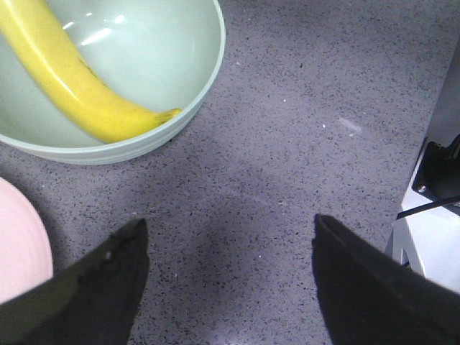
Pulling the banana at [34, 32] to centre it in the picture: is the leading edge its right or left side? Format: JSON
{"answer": "right"}

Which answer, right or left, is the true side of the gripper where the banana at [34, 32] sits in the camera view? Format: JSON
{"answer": "left"}

